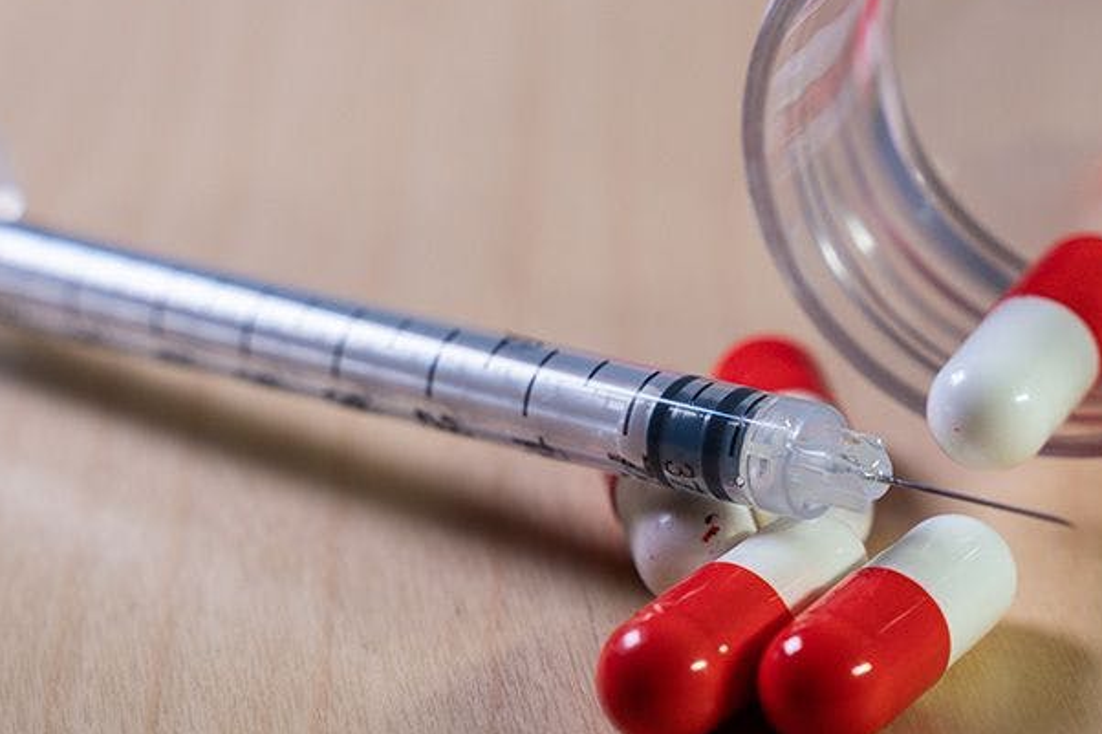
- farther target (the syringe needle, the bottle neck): bottle neck
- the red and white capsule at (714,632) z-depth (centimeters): 16
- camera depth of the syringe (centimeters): 19
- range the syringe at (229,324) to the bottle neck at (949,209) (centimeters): 4
